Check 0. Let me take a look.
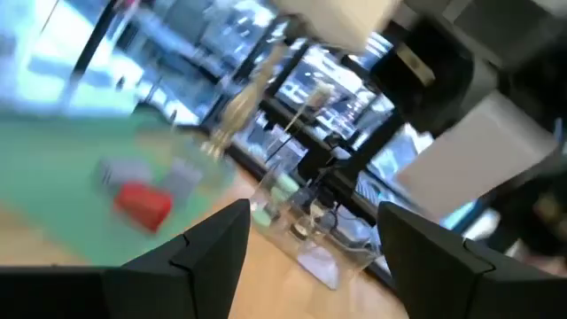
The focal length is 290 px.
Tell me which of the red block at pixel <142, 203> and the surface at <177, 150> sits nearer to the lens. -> red block at pixel <142, 203>
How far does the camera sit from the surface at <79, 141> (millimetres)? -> 387
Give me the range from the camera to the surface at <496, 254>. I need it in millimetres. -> 66
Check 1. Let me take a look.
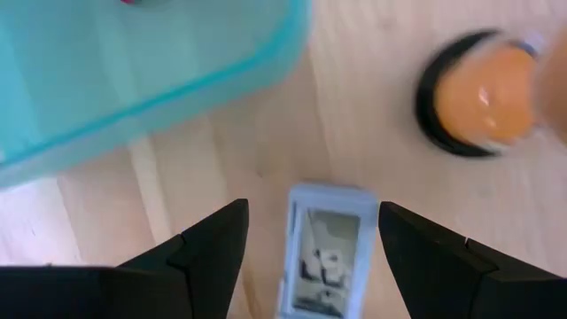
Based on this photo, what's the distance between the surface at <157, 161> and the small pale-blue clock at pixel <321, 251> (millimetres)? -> 86
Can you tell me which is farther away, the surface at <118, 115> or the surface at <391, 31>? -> surface at <118, 115>
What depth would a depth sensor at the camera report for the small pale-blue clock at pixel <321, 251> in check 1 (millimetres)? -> 121
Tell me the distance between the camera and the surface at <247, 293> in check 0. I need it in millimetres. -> 374
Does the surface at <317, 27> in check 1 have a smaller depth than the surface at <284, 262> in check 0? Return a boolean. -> true
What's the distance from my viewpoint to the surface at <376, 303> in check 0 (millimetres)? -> 624
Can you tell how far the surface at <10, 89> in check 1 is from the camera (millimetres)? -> 139
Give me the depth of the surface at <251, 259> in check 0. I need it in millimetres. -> 446
